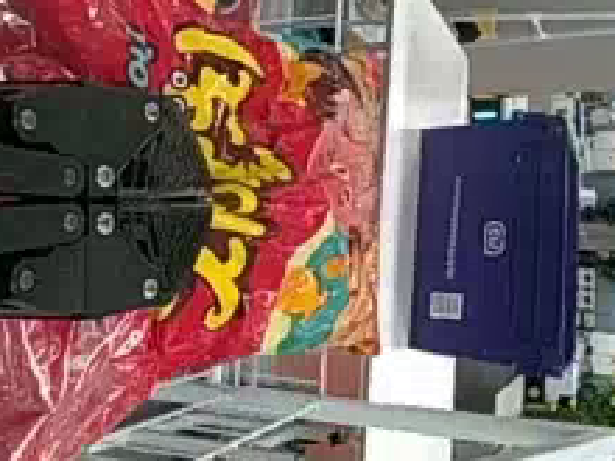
1. i need the depth for the spot at pixel (401,364)
Give it in metres.
1.29
2. depth from camera for the spot at pixel (398,219)
Give it in metres.
1.27
3. Along the viewing direction, how far away is the spot at pixel (496,261) (metres)?
1.23
